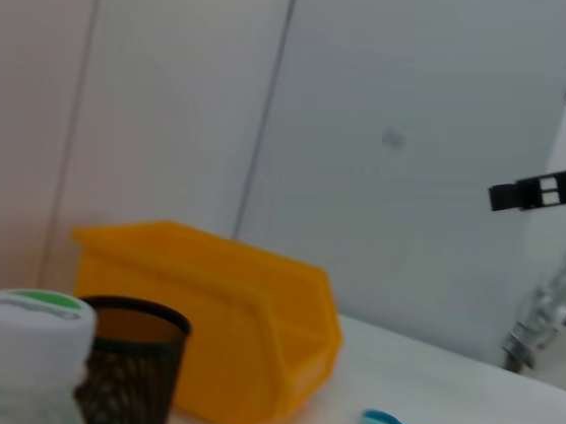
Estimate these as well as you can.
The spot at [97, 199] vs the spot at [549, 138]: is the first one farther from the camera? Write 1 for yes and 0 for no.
0
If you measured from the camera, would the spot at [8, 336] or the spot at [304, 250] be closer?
the spot at [8, 336]
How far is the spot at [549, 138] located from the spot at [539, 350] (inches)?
58.9 in
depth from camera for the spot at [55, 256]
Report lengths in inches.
23.2 in
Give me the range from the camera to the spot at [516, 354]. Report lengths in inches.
84.5 in
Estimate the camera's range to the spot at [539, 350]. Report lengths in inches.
82.4 in
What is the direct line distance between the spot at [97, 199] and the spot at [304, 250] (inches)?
15.3 in
